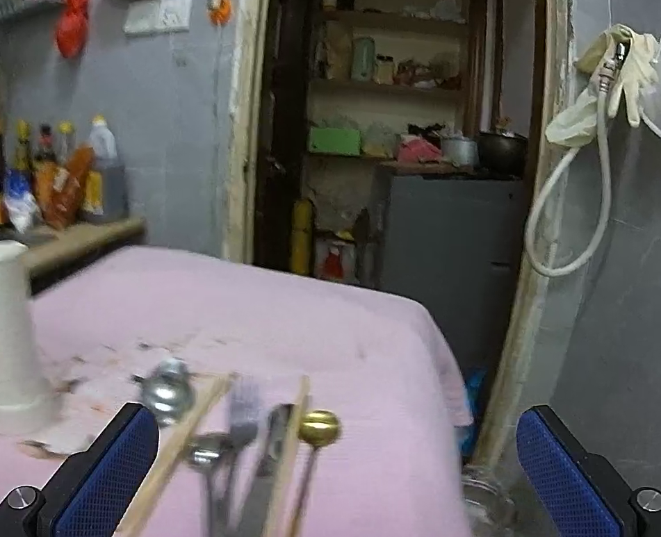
Prompt: am i right that the knife at [269, 465] is further from camera than the spot at [339, 112]
(Y/N)
Response: N

Prompt: I'm checking: the spot at [295, 3] further than 1000 mm from the camera? (Y/N)
Response: Y

Prompt: Check whether the spot at [301, 273] lies at a greater depth than the gold-headed spoon at [321, 428]. (Y/N)
Response: Y

